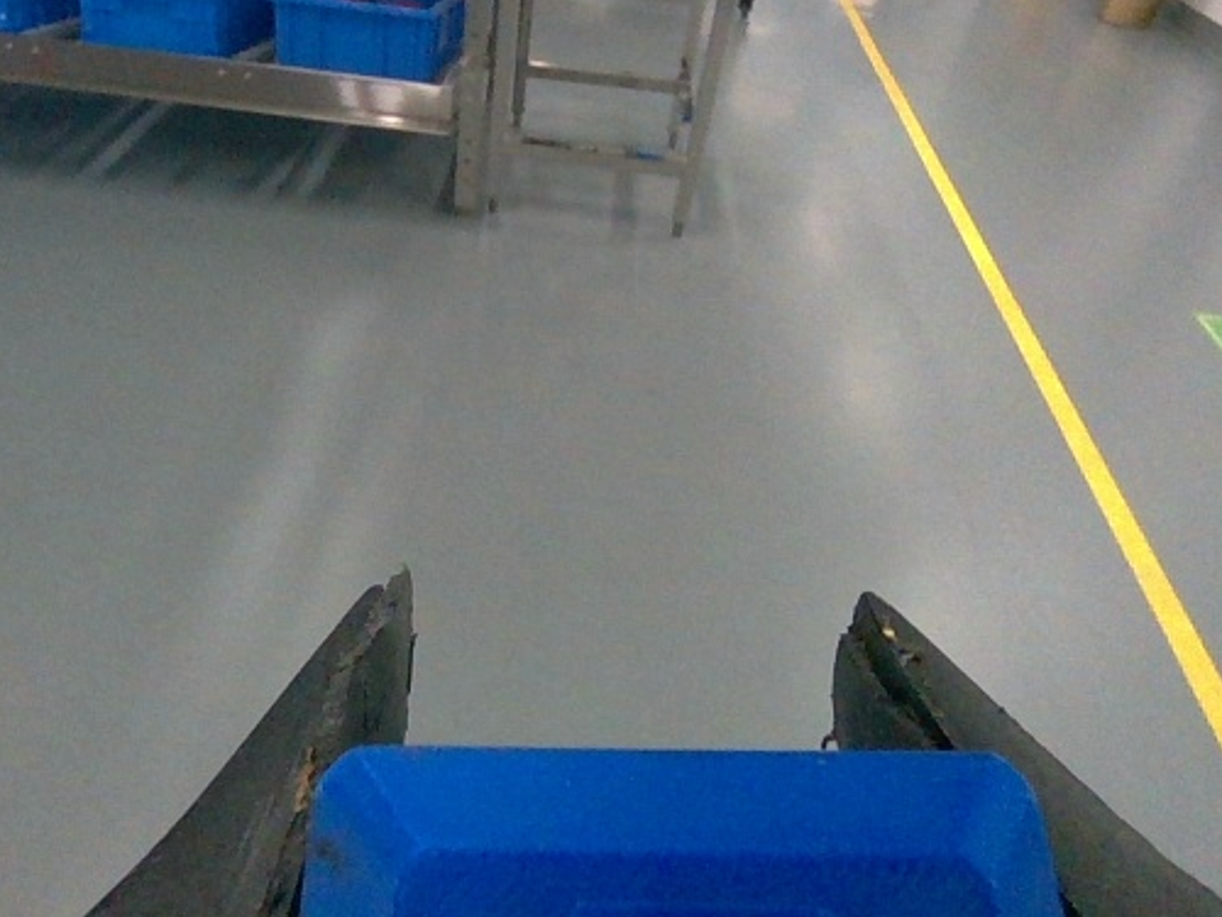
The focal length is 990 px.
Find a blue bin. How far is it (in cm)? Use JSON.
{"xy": [458, 859], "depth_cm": 6.4}
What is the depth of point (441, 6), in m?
2.093
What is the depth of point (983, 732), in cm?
7.2
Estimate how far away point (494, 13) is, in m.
2.275
